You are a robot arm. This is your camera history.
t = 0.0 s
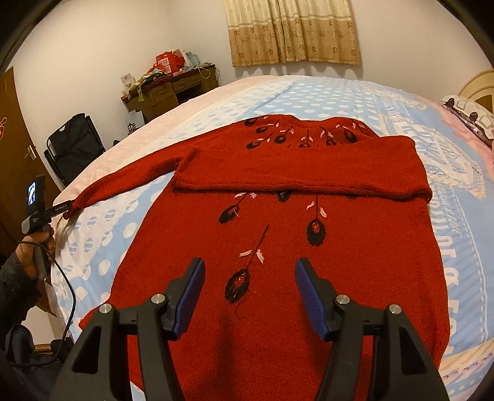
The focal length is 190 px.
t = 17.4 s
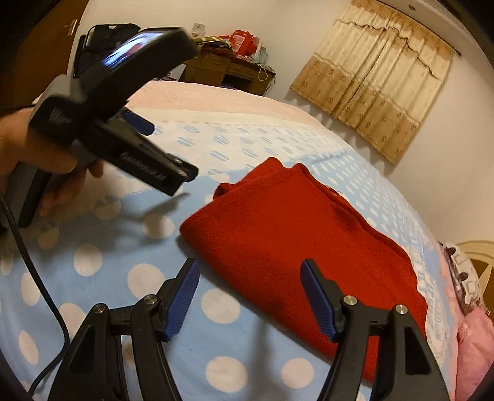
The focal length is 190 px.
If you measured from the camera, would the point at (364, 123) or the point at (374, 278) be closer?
The point at (374, 278)

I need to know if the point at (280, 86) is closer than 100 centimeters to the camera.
No

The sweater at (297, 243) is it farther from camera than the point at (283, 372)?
Yes

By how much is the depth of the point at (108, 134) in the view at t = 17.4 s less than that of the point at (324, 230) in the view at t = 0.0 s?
9.6 centimeters

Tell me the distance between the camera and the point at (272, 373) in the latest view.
10.6 centimeters

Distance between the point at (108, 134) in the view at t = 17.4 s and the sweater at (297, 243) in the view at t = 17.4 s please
19.1 centimeters

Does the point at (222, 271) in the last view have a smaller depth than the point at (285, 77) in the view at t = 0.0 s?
Yes

